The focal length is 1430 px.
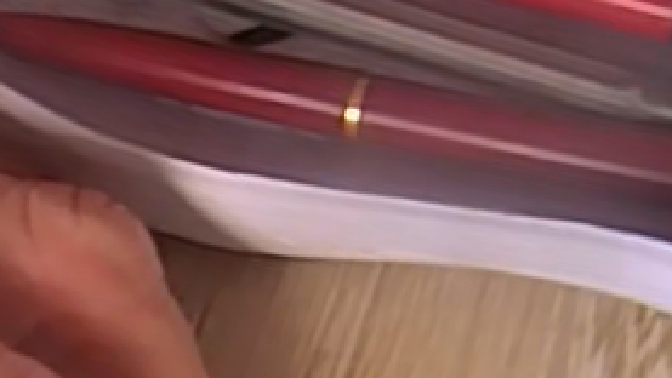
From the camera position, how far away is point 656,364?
0.614 feet

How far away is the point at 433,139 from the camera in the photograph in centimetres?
17.4

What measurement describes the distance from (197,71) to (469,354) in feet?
0.170

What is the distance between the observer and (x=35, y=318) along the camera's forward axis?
0.518 feet

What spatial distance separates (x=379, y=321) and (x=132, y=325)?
4.3cm

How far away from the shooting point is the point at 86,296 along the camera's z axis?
158 mm

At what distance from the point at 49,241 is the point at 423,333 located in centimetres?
5.6

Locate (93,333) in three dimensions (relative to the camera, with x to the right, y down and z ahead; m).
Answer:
(-0.027, 0.016, 0.158)

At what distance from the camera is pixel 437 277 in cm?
19.4

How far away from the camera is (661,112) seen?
170 mm

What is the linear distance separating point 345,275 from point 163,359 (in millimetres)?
40

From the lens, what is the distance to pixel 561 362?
18.8cm

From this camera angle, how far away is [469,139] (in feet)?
0.567

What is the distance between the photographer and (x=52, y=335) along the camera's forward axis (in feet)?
0.518

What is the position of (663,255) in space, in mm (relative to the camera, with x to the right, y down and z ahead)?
(35, 7, 151)

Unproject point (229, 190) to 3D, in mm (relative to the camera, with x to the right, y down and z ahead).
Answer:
(-13, 0, 172)

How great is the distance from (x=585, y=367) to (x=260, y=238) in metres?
0.047
